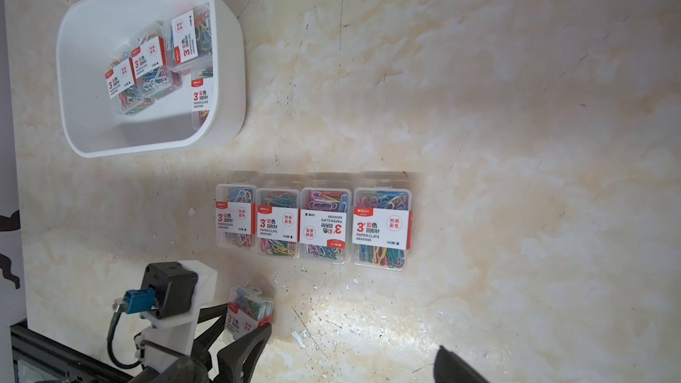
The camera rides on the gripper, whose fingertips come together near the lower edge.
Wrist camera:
Aligning the claw with the white storage box seen at (74, 119) in the end effector's frame takes 31.0 centimeters left and 5.1 centimeters up.
The forward distance from the fingertips along the gripper's axis to the white storage box seen at (74, 119) is 28.4 centimeters.
